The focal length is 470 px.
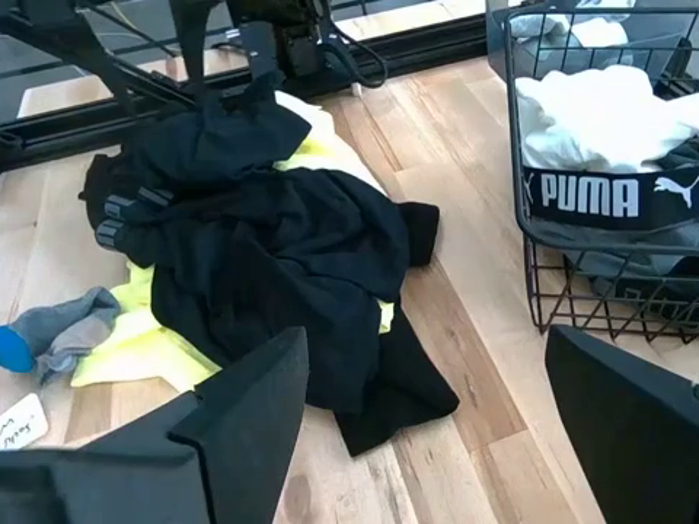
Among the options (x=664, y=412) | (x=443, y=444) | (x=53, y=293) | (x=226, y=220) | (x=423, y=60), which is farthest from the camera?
(x=423, y=60)

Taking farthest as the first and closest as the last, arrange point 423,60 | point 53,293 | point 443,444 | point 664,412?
point 423,60 > point 53,293 > point 443,444 > point 664,412

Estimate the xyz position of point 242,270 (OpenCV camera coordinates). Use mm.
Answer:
(-73, 5, 332)

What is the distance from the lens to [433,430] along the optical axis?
1.010ft

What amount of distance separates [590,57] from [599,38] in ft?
0.069

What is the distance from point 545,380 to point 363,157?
0.958 ft

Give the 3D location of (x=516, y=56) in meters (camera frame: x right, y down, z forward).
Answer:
(0.185, -0.228, 0.503)

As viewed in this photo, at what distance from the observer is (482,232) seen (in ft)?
1.352

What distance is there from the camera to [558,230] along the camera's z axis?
33.3 cm

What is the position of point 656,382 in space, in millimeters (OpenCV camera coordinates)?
(49, 19, 71)

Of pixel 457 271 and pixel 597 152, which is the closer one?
pixel 597 152

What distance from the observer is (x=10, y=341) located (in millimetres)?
334

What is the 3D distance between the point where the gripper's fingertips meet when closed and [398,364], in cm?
21.5

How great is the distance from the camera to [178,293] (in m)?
0.356

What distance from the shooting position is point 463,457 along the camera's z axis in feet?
0.965

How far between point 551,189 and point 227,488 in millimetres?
296

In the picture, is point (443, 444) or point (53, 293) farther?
point (53, 293)

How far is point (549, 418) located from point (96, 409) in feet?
1.042

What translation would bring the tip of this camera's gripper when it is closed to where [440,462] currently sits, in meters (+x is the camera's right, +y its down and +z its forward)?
(0.038, 0.109, 0.187)

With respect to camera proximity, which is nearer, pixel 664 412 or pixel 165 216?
pixel 664 412

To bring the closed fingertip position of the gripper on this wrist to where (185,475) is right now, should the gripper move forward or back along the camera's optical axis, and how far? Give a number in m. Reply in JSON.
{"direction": "back", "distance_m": 0.052}

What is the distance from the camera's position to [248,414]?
0.238 ft

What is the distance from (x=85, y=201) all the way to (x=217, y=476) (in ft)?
1.708

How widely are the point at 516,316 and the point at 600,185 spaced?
0.117 meters

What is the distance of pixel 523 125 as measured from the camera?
35.0 cm

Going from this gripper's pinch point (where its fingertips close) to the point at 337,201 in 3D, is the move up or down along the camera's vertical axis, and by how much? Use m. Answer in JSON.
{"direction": "up", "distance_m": 0.063}

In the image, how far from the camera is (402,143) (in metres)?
0.508
